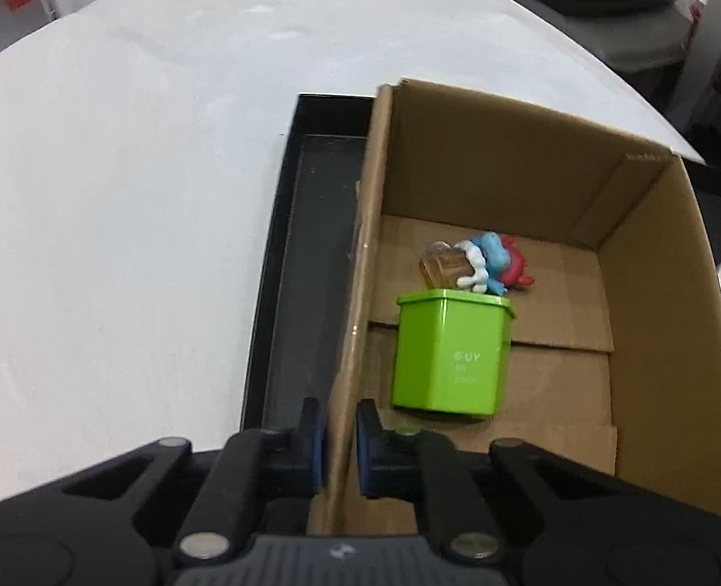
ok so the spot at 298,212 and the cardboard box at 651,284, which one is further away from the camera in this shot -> I'd go with the spot at 298,212.
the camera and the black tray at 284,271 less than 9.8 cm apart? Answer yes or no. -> No.
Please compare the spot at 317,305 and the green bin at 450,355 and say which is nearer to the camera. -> The green bin at 450,355 is closest.
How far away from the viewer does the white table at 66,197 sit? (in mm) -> Around 260 mm.
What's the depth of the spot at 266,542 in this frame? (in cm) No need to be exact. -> I'd say 6 cm.
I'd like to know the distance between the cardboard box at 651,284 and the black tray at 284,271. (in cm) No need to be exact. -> Straight line: 19 cm.
